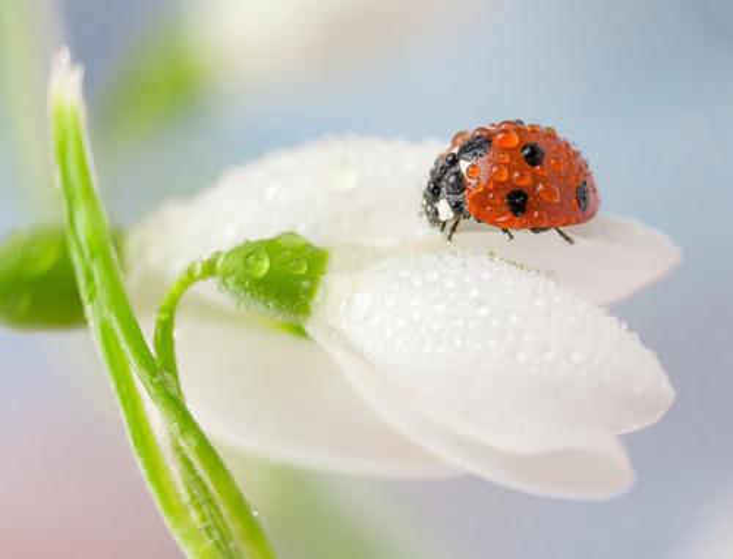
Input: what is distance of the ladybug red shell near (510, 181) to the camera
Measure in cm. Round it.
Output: 7
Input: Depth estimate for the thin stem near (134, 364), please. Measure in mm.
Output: 67
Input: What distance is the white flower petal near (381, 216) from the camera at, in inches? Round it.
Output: 3
